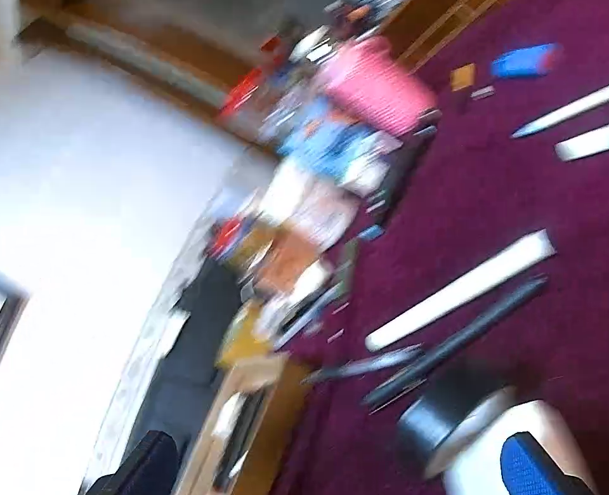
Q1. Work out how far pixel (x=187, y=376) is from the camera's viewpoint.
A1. 1351 mm

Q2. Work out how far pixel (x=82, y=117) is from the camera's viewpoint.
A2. 1750 mm

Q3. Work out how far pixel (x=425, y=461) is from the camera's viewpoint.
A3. 132 mm

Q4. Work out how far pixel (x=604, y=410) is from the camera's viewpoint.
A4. 106 mm

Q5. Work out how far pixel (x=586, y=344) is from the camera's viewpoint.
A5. 131 mm

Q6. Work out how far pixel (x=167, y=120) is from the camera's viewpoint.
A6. 1947 mm

